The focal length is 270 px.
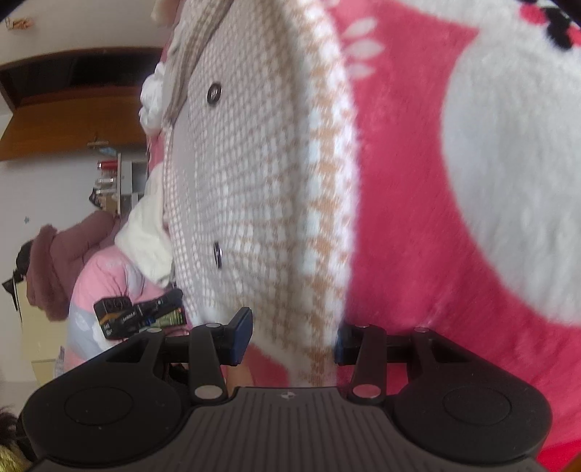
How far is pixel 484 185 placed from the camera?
68mm

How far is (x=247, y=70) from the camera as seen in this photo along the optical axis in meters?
0.166

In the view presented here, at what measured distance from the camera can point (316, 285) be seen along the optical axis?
0.103 metres

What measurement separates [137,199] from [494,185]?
2.145m

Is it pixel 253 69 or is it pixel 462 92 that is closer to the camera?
pixel 462 92

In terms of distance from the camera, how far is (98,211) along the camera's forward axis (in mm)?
913

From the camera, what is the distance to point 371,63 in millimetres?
93

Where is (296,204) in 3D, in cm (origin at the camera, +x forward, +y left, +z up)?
(13.9, -0.5, 2.2)

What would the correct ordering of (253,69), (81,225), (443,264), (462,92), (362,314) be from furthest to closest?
(81,225) > (253,69) > (362,314) > (443,264) > (462,92)

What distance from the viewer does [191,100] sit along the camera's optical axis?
0.300 meters

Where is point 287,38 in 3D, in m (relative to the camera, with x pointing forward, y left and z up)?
(0.120, 0.000, 0.120)

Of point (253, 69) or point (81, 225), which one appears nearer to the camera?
point (253, 69)

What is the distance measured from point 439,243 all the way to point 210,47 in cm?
30.3

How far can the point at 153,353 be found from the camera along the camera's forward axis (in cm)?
6.9

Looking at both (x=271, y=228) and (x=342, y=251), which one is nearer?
(x=342, y=251)

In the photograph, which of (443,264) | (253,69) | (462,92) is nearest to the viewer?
(462,92)

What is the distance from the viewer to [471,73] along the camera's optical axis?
0.060m

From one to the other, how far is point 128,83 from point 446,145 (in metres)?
3.006

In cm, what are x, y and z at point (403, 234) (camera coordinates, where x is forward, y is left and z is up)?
(10.1, -4.6, 0.5)

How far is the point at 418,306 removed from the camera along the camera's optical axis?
9.9 cm

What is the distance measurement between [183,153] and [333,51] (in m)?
0.349

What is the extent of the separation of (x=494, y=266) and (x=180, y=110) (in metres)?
0.469

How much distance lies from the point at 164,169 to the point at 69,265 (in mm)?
693
